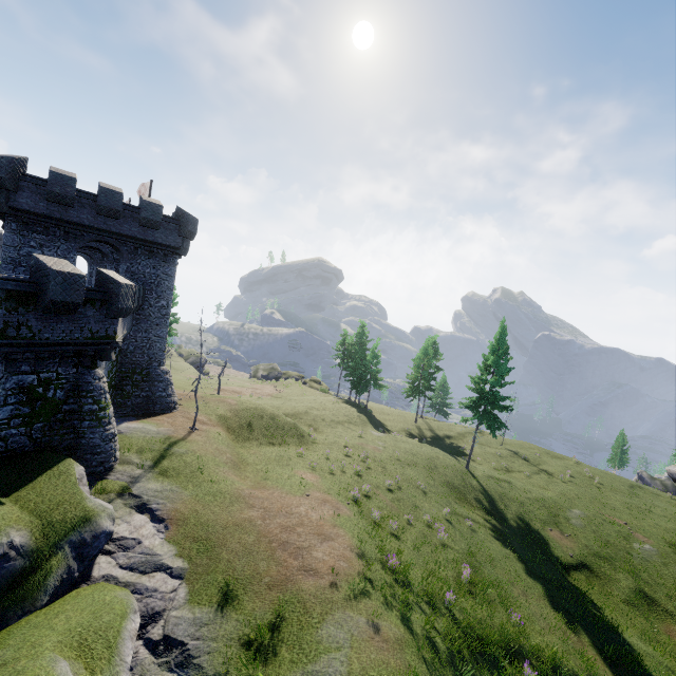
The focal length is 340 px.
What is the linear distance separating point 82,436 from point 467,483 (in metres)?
29.6

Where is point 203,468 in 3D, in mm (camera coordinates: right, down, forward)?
(-7770, 7526, 19500)

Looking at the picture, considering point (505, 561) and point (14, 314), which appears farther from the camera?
point (505, 561)

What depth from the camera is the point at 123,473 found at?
1739 cm

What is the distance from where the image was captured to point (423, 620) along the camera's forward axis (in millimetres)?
13016

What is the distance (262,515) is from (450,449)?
32.1 m

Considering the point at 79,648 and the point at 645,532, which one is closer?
the point at 79,648

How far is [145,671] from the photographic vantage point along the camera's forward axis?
393 inches

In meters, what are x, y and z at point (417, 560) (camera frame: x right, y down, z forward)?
(4.27, 11.89, 18.08)

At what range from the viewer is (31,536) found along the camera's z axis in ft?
38.4

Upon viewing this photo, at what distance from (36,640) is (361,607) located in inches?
373

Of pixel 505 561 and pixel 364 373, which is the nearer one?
pixel 505 561

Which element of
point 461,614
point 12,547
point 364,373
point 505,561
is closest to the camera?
point 12,547

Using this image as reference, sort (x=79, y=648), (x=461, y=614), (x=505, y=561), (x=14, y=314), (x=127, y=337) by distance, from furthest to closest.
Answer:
(x=127, y=337), (x=505, y=561), (x=461, y=614), (x=14, y=314), (x=79, y=648)

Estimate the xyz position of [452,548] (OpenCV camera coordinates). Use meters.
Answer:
(6.97, 12.81, 20.55)

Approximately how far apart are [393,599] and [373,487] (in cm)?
1142

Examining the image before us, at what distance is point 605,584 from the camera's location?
23.4 m

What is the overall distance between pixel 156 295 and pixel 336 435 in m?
20.7

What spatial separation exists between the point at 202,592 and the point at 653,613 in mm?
28204

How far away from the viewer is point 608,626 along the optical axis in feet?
63.2

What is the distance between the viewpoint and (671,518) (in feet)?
103

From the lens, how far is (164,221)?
25.5 meters

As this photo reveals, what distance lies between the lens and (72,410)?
16359mm
